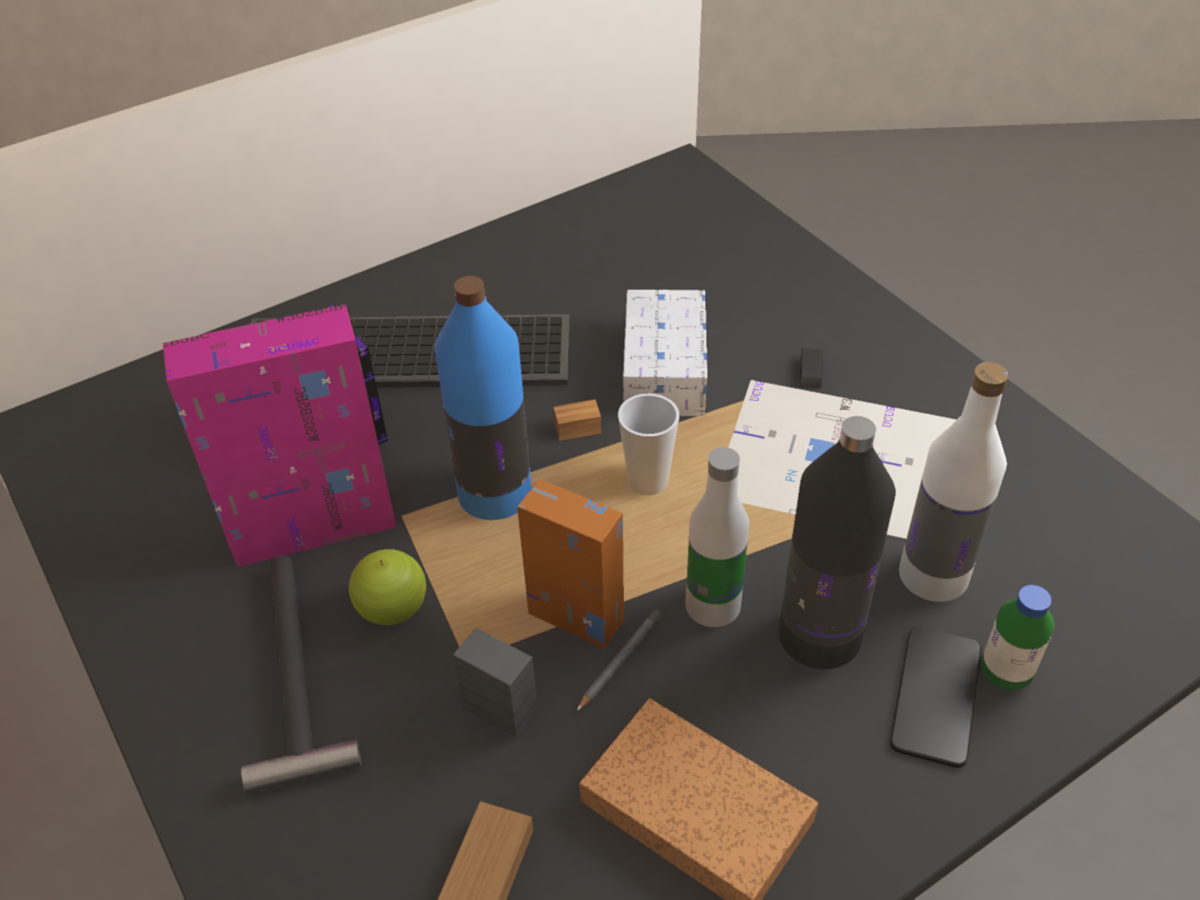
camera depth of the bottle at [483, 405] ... 1.27m.
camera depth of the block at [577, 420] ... 1.48m.
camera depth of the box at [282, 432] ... 1.25m.
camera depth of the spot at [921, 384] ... 1.55m.
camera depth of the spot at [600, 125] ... 1.83m.
